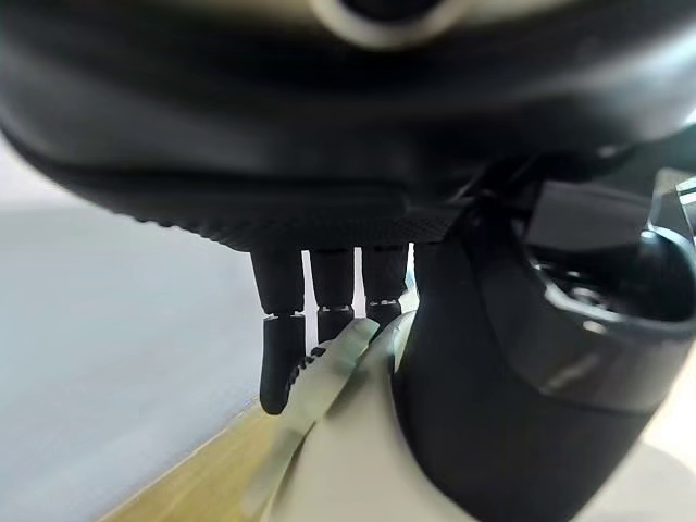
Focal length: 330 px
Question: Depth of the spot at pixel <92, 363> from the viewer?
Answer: 0.167 m

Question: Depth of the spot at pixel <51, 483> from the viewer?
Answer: 0.139 m

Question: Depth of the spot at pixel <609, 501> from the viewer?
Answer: 0.084 m

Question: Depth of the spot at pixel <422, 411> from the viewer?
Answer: 0.078 m

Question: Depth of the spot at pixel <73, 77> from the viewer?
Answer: 0.043 m

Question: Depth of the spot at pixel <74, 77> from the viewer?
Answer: 0.043 m

